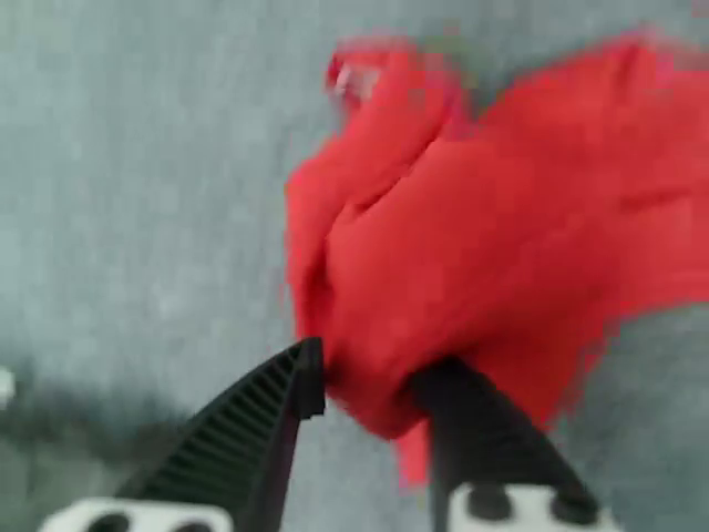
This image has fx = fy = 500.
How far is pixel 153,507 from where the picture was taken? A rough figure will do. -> About 3 inches.
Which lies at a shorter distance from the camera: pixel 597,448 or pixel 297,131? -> Pixel 597,448.
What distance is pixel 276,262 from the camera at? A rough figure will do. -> About 10 inches.
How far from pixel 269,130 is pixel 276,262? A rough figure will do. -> About 3 inches.
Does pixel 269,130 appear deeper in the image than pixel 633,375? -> Yes.
